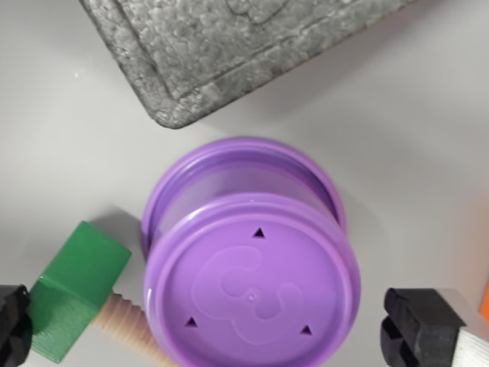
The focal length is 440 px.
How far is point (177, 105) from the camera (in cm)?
9.5
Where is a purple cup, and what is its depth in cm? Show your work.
Pixel: (251, 289)
Edge pixels: (147, 266), (354, 258)
Size in pixels = √((354 − 147)² + (266 − 258)²) = 207 px
Actual size ≈ 4.5 cm
Distance = focal length × actual size / size in pixels = 440 × 4.5 / 207 = 9.6 cm
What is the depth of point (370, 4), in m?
0.090
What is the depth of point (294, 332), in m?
0.101
